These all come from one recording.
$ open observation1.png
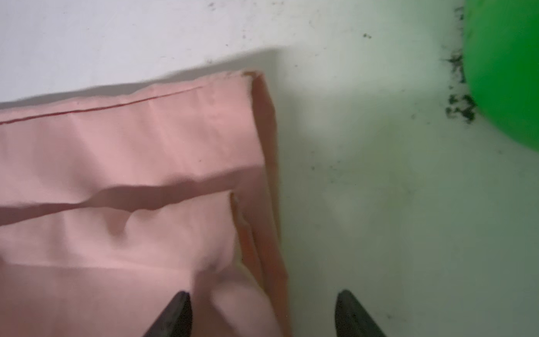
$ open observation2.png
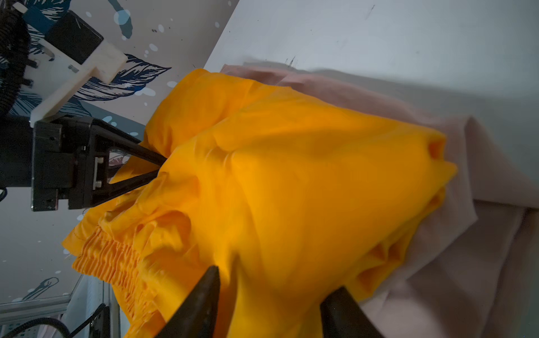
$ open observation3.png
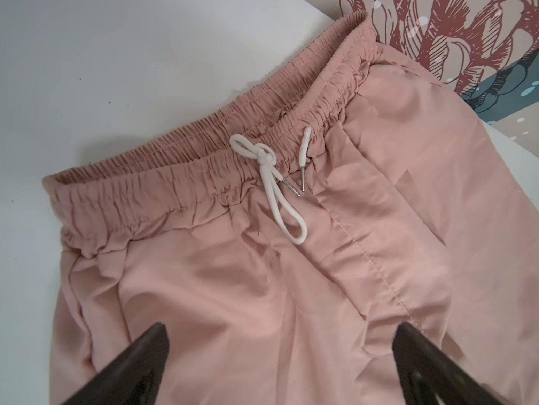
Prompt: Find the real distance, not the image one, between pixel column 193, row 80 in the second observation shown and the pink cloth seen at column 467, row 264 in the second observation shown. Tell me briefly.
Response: 26.3 cm or so.

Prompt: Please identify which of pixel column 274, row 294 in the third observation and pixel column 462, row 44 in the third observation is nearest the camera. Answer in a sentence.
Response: Pretty sure it's pixel column 274, row 294 in the third observation.

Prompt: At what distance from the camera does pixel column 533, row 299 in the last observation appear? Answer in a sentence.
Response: It's 32.4 cm away.

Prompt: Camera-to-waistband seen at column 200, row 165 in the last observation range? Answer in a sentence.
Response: The camera is 17.7 cm from the waistband seen at column 200, row 165 in the last observation.

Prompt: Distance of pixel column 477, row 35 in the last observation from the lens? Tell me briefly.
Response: Roughly 24.7 cm.

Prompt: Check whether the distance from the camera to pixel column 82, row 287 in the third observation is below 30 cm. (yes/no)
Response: yes

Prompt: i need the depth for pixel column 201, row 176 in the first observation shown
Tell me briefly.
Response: 11.5 cm from the camera.

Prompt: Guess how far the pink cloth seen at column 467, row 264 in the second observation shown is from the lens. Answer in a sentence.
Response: The pink cloth seen at column 467, row 264 in the second observation shown sits about 10.2 cm away.

